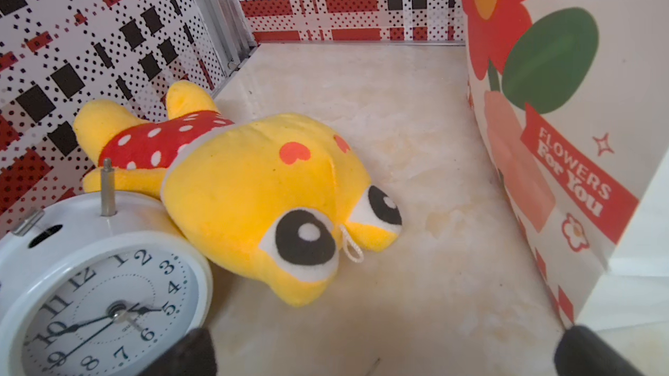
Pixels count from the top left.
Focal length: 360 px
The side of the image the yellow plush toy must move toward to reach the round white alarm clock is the left.
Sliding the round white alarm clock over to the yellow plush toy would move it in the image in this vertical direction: up.
